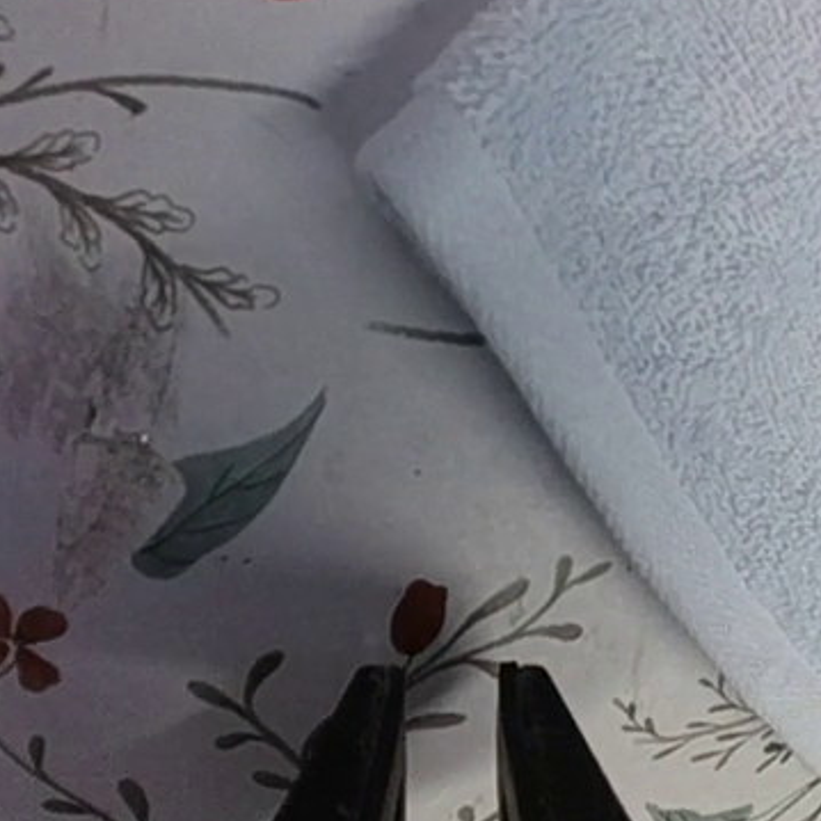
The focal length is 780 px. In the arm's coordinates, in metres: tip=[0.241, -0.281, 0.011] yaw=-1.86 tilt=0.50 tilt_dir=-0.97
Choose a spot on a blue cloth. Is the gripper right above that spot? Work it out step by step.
Blue cloth: pixel (794, 186)
Spot straight below the gripper: (435, 670)
Gap right in the picture ~ 0.053 m
Gap up in the picture ~ 0.068 m
Picture right, in the arm's axes = (cos(yaw), sin(yaw)) = (cos(-1.86), sin(-1.86)) = (-0.285, -0.958)
Picture up, in the arm's axes = (-sin(yaw), cos(yaw)) = (0.958, -0.285)
Move = gap right * picture right + gap up * picture up = 0.053 * (-0.285, -0.958) + 0.068 * (0.958, -0.285) = (0.050, -0.070) m
Goal = tip + move = (0.241, -0.281) + (0.050, -0.070) = (0.291, -0.351) m
Distance to move = sqrt(0.050**2 + (-0.070)**2) = 0.086 m
Lined up (within 0.02 m)? 0.086 >= 0.02, so no
